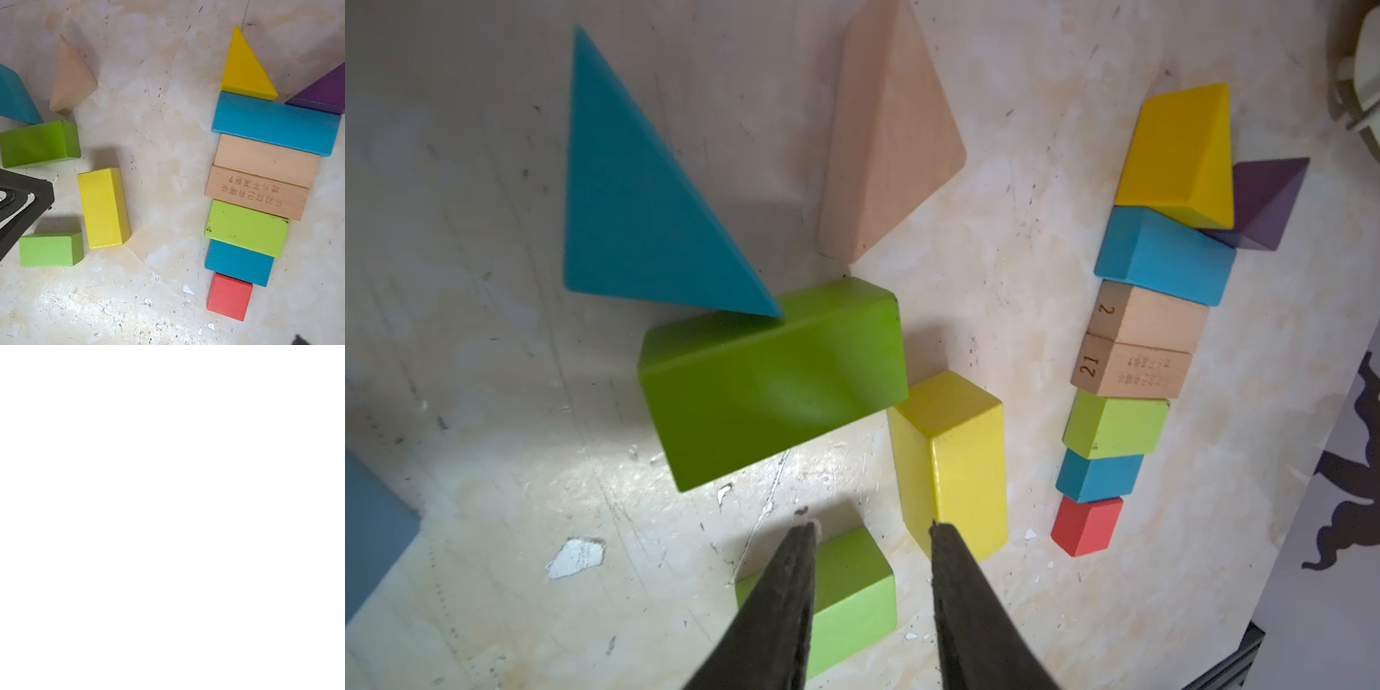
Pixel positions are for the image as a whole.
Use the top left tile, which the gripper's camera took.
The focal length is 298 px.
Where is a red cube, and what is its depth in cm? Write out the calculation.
Position in the image: (228, 297)
Endpoints: (210, 291), (248, 303)
Apparent span = √((248 - 210)² + (303 - 291)²) = 40 px
Actual span ≈ 3.2 cm
Depth = focal length · actual span / apparent span = 298 · 3.2 / 40 = 23.8 cm
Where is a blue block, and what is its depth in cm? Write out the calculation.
Position in the image: (238, 263)
Endpoints: (208, 254), (269, 273)
Apparent span = √((269 - 208)² + (273 - 254)²) = 64 px
Actual span ≈ 5.0 cm
Depth = focal length · actual span / apparent span = 298 · 5.0 / 64 = 23.3 cm
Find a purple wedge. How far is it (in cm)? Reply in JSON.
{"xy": [335, 85], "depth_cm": 20.8}
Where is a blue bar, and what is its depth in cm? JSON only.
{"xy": [277, 124], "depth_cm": 22.8}
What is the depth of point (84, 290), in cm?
28.3
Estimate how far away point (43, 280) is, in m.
0.290
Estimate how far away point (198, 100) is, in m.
0.253
